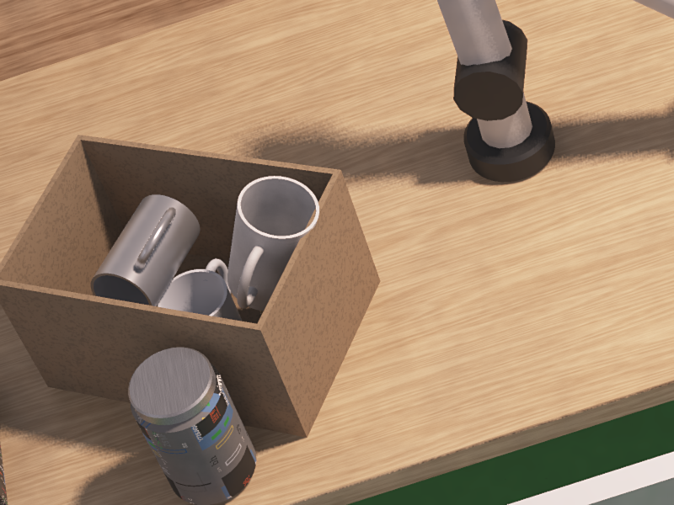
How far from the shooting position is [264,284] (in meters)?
1.983

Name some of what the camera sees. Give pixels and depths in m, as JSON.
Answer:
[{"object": "jar", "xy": [191, 426], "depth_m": 1.881}]

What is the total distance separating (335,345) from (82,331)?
24.8 cm

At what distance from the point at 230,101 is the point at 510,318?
0.486m

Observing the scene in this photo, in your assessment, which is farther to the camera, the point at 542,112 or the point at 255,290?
the point at 542,112

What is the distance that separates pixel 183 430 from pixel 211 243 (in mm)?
331

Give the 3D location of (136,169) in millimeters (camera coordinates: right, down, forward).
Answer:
(-206, -85, 2110)

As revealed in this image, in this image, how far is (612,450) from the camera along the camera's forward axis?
104.37 inches

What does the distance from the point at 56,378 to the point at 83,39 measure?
1.681 ft

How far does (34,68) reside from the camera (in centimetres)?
246.1

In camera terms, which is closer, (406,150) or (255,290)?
(255,290)

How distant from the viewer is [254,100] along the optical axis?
7.657 feet

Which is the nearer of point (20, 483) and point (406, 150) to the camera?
point (20, 483)

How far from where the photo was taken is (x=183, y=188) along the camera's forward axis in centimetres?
210.3

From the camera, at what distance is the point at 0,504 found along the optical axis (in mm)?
2028

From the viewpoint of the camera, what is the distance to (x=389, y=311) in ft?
6.826

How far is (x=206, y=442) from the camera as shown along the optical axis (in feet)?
6.247

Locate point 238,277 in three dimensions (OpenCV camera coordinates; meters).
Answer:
(-0.096, 0.024, 1.997)
